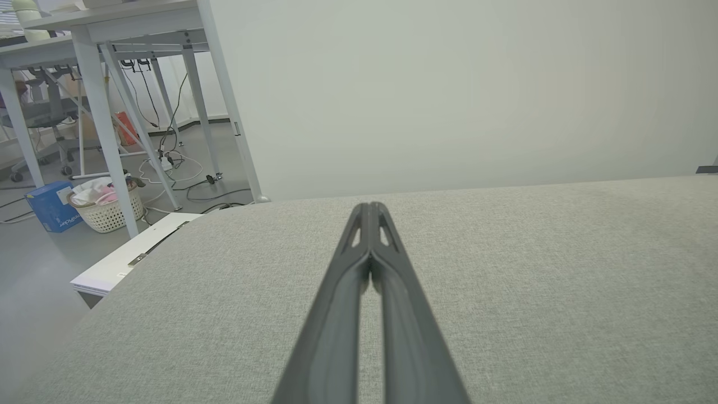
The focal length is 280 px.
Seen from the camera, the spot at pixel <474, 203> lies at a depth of 427 millimetres.
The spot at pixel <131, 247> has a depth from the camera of 759 millimetres.
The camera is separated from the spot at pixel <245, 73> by 628 millimetres.
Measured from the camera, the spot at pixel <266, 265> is 338 millimetres away.
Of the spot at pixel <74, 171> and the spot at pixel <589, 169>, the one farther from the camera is the spot at pixel <74, 171>.
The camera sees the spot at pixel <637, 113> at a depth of 585 millimetres.
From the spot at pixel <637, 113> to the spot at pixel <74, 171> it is 3094 millimetres.
